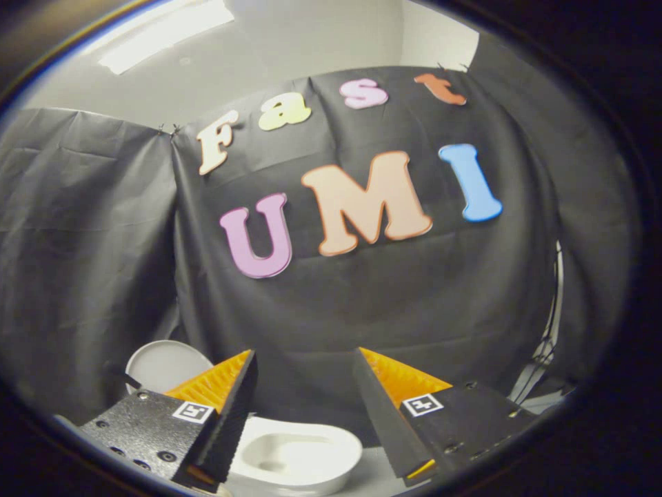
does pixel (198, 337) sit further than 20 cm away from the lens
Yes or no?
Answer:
Yes
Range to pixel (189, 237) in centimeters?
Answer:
Approximately 40.8 cm
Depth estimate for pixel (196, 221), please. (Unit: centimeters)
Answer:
Approximately 40.9 cm
